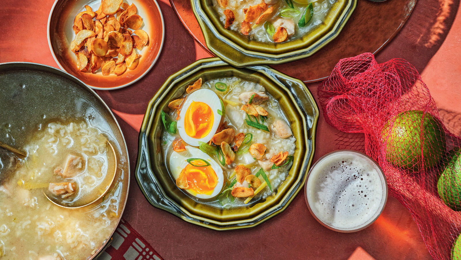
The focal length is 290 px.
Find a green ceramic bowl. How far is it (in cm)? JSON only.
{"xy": [202, 210], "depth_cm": 28.1}
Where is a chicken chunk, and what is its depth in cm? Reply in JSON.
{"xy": [255, 98], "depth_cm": 27.7}
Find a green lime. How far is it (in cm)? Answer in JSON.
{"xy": [414, 140], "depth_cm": 25.9}
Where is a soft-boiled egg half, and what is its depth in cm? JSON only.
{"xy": [199, 117], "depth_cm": 28.1}
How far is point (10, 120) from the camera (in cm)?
26.1
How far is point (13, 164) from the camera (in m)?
0.27
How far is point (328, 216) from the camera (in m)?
0.28
